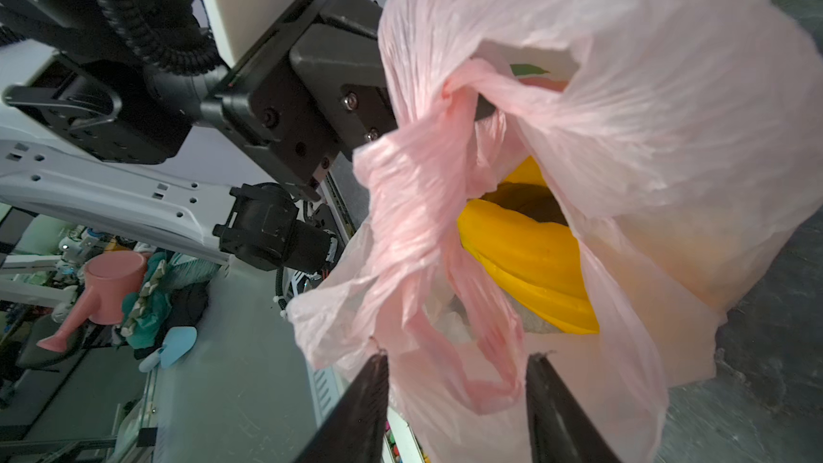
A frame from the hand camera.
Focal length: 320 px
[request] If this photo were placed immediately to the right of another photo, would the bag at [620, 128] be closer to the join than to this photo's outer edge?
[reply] no
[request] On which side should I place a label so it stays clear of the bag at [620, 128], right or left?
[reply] left
